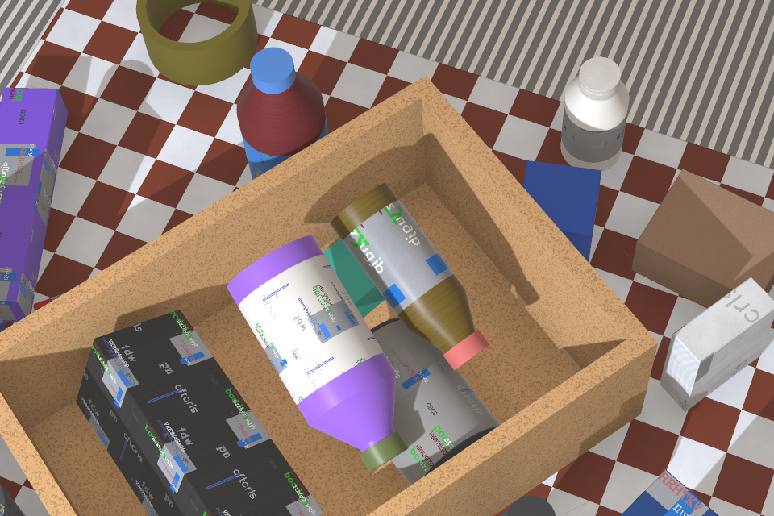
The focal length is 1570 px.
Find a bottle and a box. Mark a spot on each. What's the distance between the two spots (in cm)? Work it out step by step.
Bottle: pixel (594, 115), depth ≈ 115.2 cm
Box: pixel (706, 242), depth ≈ 113.1 cm
Gap across the image ≈ 12.1 cm
Depth gap = 115.2 - 113.1 = 2.1 cm
Straight-line distance = √(gap across the image² + depth gap²) = √(12.1² + 2.1²) = 12.3 cm
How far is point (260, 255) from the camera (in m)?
1.15
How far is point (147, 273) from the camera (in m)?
1.07
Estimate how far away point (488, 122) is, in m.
1.24
